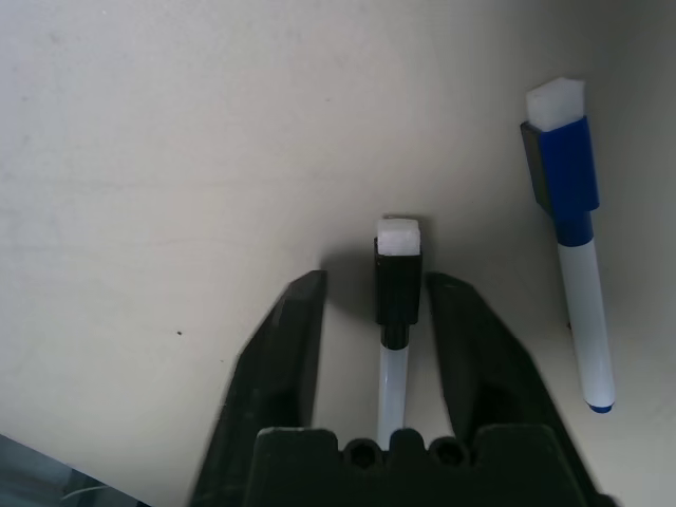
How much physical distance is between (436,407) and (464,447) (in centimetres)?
9.9

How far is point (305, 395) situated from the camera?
0.292 ft

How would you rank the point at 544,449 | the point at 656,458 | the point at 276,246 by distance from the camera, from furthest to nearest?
the point at 656,458, the point at 276,246, the point at 544,449

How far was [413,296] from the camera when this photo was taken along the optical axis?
0.118 metres

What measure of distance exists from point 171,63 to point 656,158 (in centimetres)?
12.5

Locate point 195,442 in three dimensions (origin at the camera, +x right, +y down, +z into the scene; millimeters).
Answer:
(-58, 80, 174)

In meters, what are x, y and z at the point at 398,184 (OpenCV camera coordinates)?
(0.018, -0.019, 0.114)

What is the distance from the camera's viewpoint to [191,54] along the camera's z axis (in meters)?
0.100

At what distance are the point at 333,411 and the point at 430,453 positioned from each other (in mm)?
105

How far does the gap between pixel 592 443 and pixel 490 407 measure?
116 mm

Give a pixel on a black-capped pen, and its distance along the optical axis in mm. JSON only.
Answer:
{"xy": [396, 311], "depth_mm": 120}

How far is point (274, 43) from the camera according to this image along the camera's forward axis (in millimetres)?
98

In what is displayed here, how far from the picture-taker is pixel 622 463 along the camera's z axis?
0.546 ft

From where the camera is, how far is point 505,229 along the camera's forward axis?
118 millimetres

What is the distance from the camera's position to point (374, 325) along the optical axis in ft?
0.455

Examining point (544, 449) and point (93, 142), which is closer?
point (544, 449)

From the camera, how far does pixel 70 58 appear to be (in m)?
0.102

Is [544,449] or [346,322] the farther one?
[346,322]
